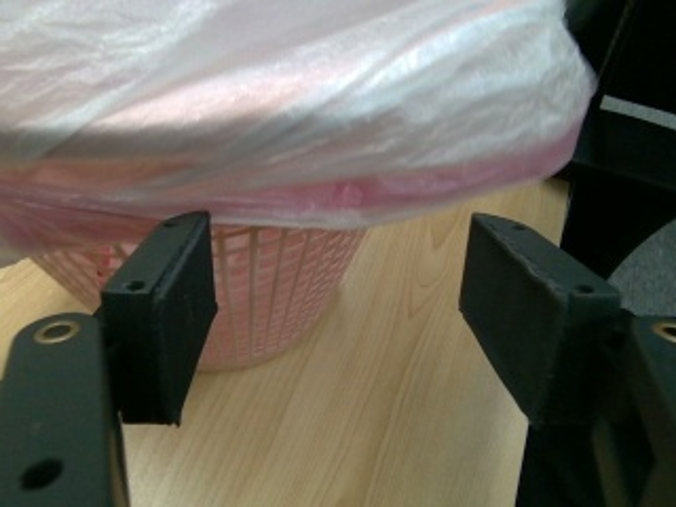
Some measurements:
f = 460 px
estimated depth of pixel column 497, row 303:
0.100 m
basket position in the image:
column 275, row 286
